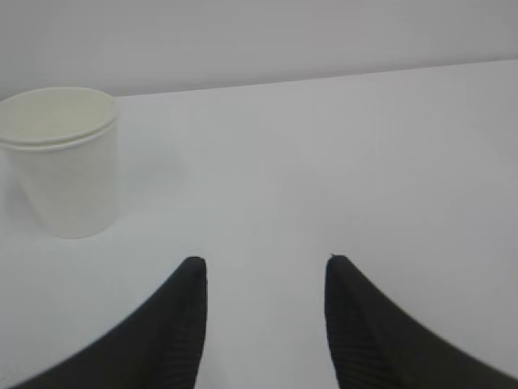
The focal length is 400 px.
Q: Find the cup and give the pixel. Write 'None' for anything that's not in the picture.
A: (63, 160)
